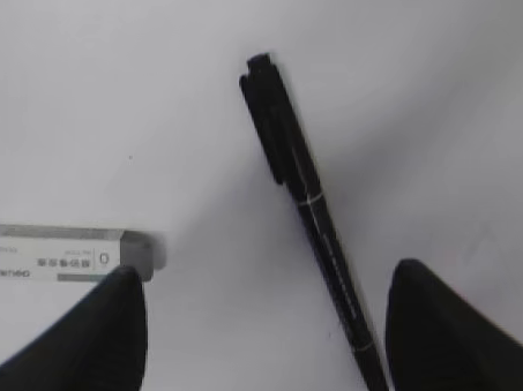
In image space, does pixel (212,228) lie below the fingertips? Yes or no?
No.
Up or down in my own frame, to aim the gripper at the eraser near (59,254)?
Down.
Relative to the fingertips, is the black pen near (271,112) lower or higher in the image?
Higher.
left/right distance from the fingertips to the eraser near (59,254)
2.7 inches left.
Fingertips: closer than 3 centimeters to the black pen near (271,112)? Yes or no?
No.
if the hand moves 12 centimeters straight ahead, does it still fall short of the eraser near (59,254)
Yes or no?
No.
